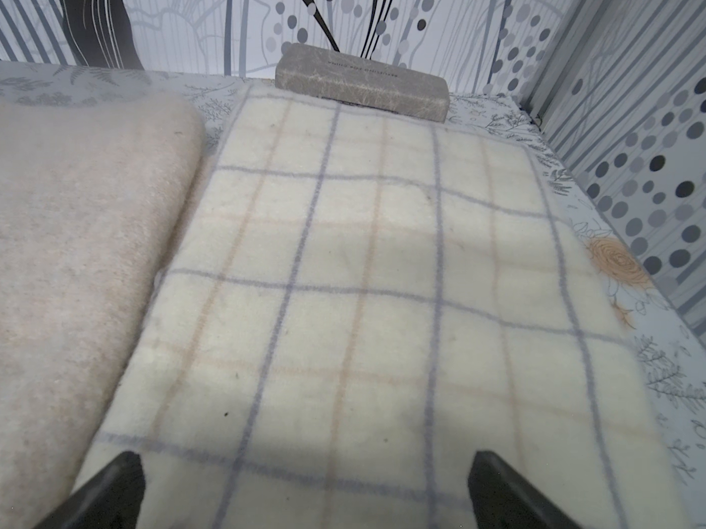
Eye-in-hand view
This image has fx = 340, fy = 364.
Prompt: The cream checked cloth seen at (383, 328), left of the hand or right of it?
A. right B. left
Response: A.

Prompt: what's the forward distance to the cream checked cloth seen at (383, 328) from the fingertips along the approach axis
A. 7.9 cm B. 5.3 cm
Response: B.

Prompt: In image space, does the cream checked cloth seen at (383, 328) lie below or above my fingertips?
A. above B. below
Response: A.

